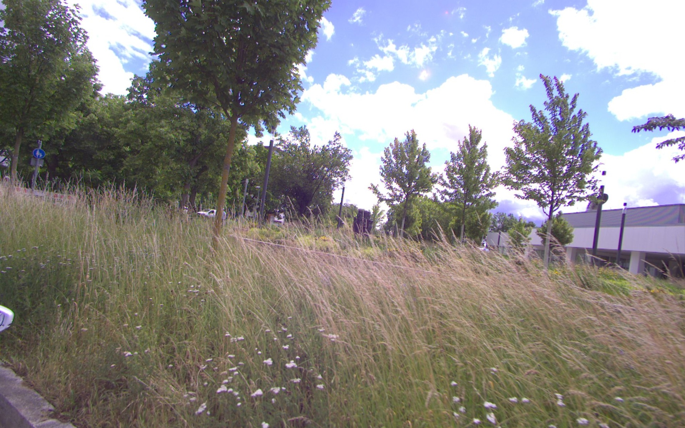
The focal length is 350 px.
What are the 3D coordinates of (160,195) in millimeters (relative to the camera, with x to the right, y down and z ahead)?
(-16185, -2351, 30972)

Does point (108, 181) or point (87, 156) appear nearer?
point (87, 156)

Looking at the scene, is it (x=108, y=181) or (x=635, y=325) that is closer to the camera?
(x=635, y=325)

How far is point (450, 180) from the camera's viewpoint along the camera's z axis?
1906 cm

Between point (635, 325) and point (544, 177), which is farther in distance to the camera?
point (544, 177)

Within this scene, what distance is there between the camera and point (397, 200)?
18805 millimetres

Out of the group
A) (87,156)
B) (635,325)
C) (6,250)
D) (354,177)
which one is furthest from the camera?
(354,177)

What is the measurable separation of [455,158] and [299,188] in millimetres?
20259

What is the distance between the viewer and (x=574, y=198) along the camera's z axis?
11664 mm

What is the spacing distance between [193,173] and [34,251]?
17.7m

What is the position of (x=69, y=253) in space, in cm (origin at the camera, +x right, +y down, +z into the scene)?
(-323, 33, 414)

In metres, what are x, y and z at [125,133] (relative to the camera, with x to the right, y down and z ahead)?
(-11.73, -4.62, 18.87)

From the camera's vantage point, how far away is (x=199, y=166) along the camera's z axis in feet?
71.4

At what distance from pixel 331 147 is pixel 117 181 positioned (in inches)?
768

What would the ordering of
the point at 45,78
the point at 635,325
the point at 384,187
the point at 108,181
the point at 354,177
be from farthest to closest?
the point at 354,177, the point at 108,181, the point at 384,187, the point at 45,78, the point at 635,325

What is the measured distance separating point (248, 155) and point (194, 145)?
512 cm

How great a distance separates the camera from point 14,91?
9484mm

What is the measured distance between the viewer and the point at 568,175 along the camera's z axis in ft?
35.5

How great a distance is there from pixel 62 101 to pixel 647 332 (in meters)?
14.4

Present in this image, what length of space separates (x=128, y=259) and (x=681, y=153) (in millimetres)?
8233

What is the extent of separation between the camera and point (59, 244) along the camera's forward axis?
16.4 ft

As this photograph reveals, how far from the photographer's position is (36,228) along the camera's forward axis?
5167 millimetres

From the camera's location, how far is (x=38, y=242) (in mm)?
4118
